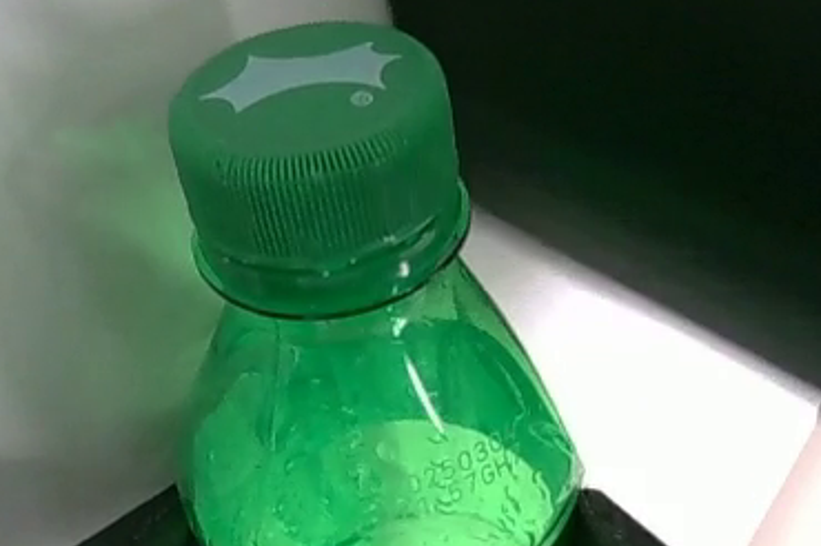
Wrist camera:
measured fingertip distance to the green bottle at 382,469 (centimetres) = 4.3
